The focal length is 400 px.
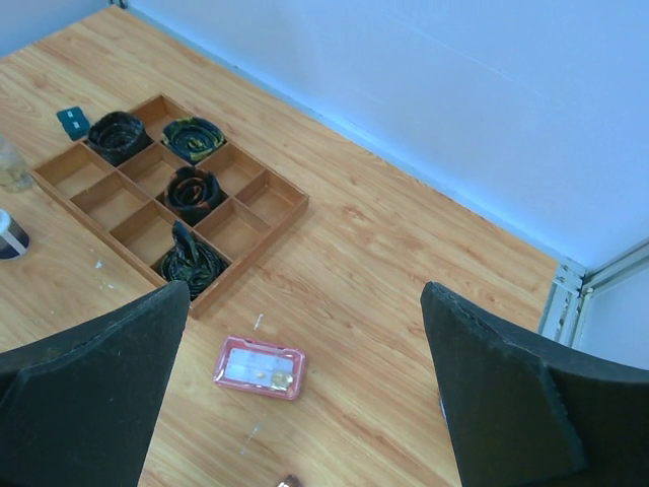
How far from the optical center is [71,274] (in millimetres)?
570

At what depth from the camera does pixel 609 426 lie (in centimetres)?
5.5

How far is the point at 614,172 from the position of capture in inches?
23.43

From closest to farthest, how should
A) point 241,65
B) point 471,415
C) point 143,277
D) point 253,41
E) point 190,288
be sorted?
point 471,415 → point 190,288 → point 143,277 → point 253,41 → point 241,65

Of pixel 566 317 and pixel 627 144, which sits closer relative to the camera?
pixel 627 144

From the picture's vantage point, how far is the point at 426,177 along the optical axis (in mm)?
779

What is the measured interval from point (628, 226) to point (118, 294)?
80.8 cm

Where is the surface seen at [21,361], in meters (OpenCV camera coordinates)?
(-0.059, 0.024, 0.077)

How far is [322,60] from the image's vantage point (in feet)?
2.420

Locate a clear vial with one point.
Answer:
(12, 167)

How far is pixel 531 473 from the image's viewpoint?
0.077 meters

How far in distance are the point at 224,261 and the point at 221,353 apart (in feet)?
0.427

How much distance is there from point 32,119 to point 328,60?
0.544 metres

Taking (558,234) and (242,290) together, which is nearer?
(242,290)

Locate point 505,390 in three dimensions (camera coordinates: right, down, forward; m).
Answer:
(0.040, 0.032, 0.084)

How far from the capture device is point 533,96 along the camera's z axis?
1.911ft

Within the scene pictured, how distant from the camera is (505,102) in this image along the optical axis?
2.009ft

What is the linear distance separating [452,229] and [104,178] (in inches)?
23.30
